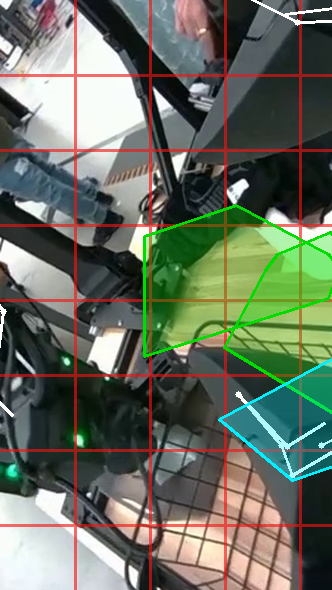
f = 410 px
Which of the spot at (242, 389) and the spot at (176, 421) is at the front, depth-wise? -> spot at (242, 389)
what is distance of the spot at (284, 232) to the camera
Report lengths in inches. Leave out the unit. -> 24.3
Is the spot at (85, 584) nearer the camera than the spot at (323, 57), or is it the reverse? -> spot at (323, 57)
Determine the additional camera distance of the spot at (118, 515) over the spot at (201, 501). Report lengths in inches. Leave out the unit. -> 3.3
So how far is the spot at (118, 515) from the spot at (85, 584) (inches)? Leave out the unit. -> 58.4
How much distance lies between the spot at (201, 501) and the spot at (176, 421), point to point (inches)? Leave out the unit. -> 4.1
